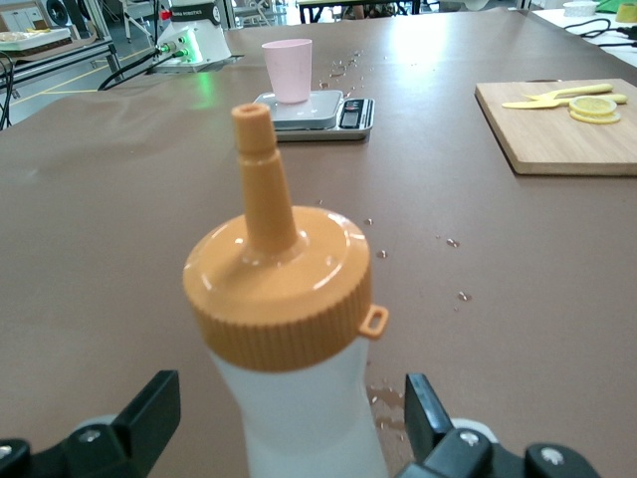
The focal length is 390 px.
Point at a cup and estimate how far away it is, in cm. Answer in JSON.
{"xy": [289, 57], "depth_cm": 55.8}
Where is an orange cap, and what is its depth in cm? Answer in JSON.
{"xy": [277, 281], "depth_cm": 9.4}
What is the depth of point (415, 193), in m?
0.433
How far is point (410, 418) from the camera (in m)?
0.140
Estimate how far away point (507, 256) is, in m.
0.337
